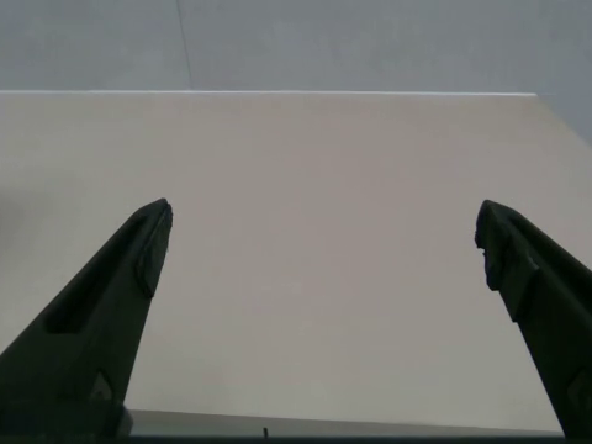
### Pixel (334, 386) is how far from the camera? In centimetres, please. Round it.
I'd say 31 centimetres.

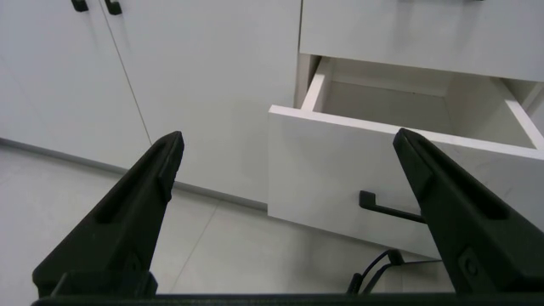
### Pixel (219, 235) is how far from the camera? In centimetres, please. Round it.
I'd say 81 centimetres.

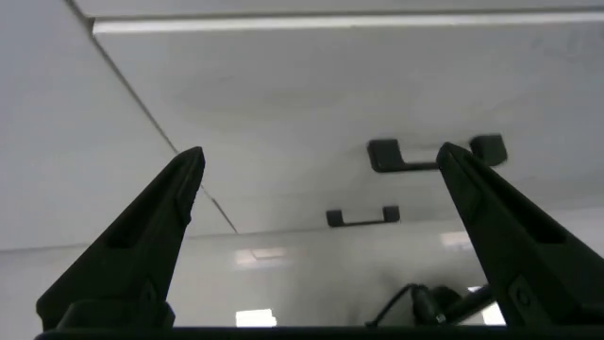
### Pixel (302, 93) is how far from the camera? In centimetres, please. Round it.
I'd say 16 centimetres.

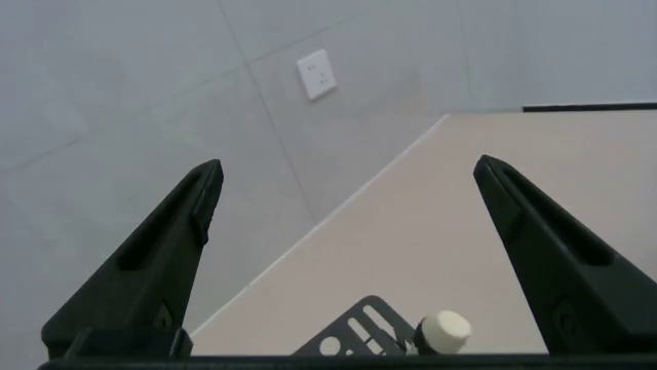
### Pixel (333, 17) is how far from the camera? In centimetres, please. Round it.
I'd say 73 centimetres.

